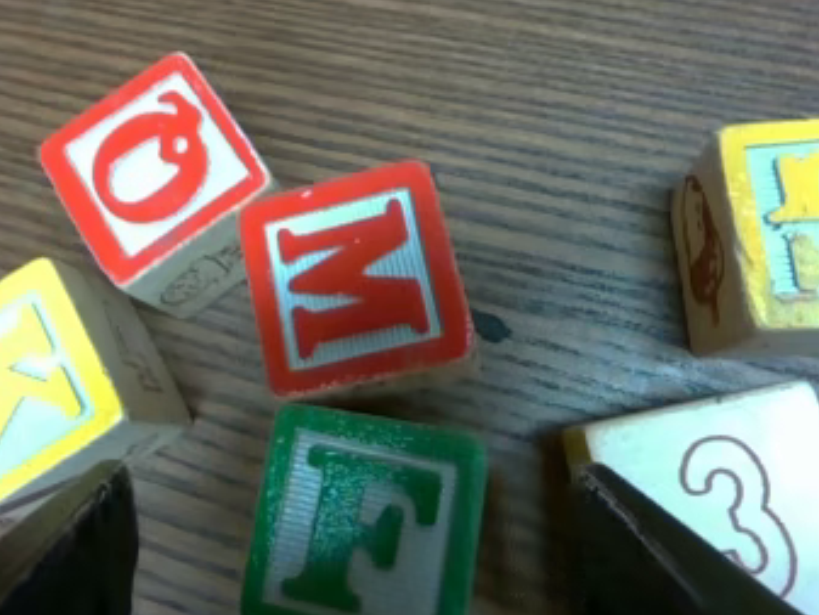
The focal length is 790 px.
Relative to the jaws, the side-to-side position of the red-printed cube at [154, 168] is 3 cm to the left.
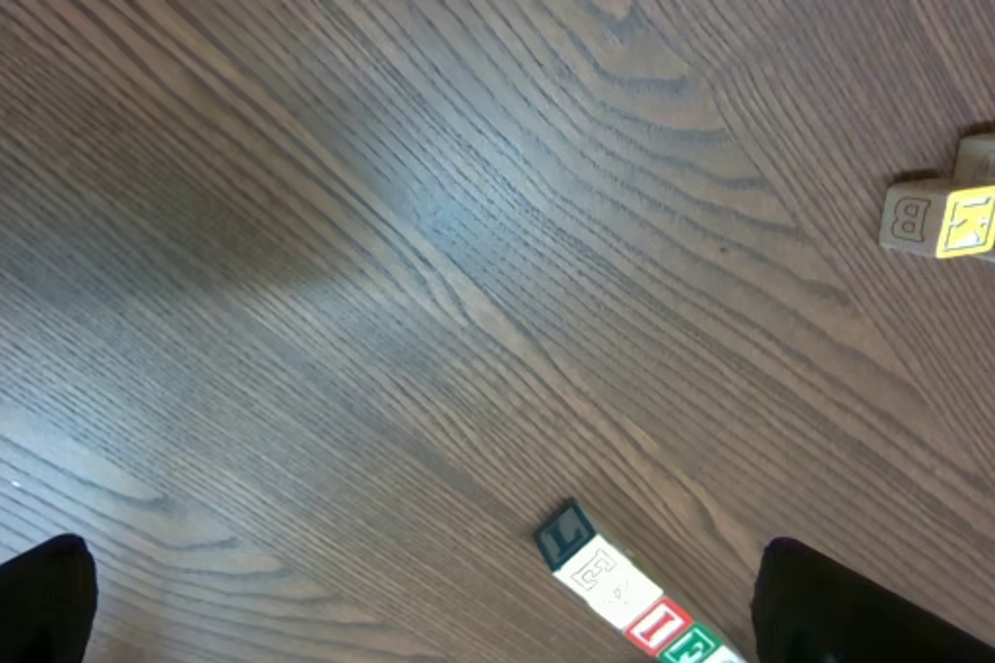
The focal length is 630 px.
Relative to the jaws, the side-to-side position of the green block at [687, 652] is 15 cm to the right.
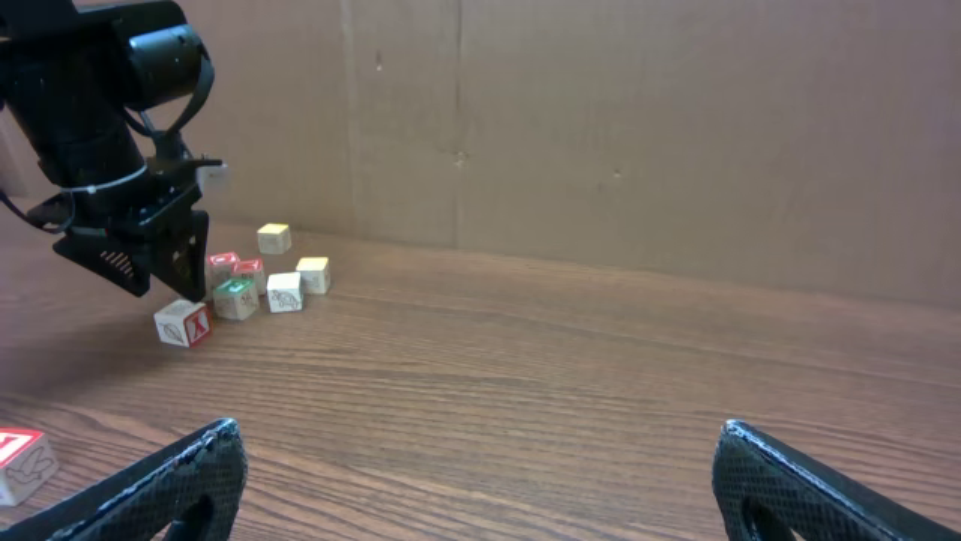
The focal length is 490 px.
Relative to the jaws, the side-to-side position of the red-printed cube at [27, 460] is 27 cm to the left.
